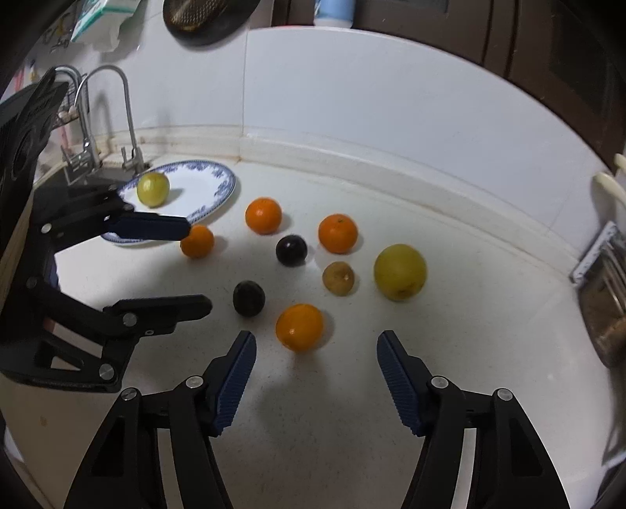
**A guess about which side of the yellow-green fruit at pixel (x=401, y=271) the small orange at pixel (x=301, y=322) is on turned out incorrect. Which side was guessed, right or left?**
Right.

**Want the blue-patterned plate at pixel (x=200, y=186) closer to the image centre? Push it from which side, left or right?**
Left.

**Suppose the robot picks up the yellow-green fruit at pixel (x=401, y=271), then the small orange at pixel (x=301, y=322). Which way does its hand move between the picks, left or right?**
Left.

**From the viewpoint of someone looking out from the camera, is the blue-patterned plate at pixel (x=200, y=186) on their left or right?**
Left.

